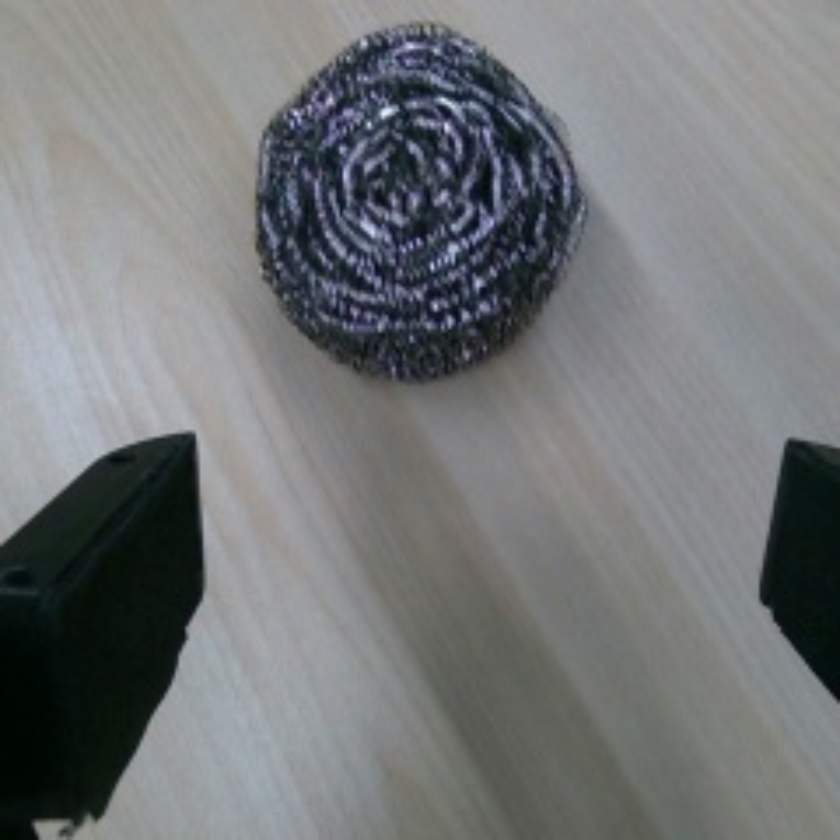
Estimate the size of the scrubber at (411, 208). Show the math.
Actual size ≈ 5.6 cm
Edge pixels: (297, 323), (529, 91)
Size in pixels = sqrt((529 - 297)^2 + (323 - 91)^2) = 328 px
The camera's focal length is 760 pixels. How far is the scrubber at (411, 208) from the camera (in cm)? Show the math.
Depth = focal length * actual size / size in pixels = 760 * 5.6 / 328 = 13.0 cm
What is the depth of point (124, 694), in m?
0.074
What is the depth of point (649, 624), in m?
0.148
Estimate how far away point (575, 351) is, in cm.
15.8
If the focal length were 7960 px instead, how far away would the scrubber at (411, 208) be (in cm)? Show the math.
Depth = focal length * actual size / size in pixels = 7960 * 5.6 / 328 = 135.9 cm
